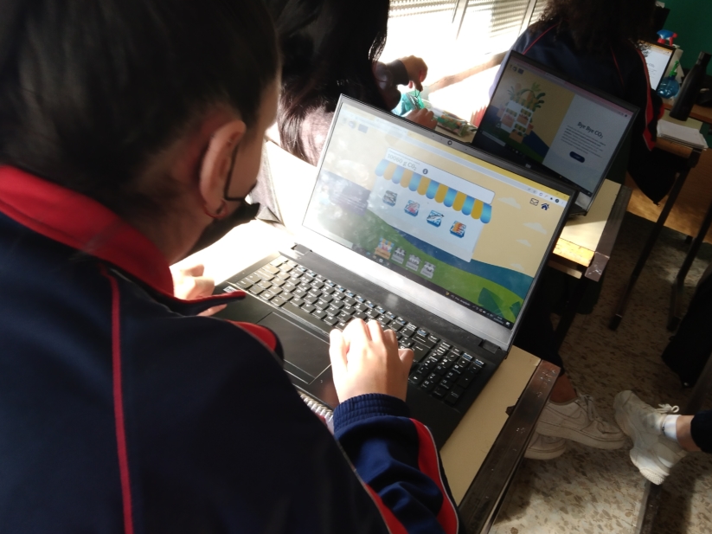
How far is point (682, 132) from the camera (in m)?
2.646
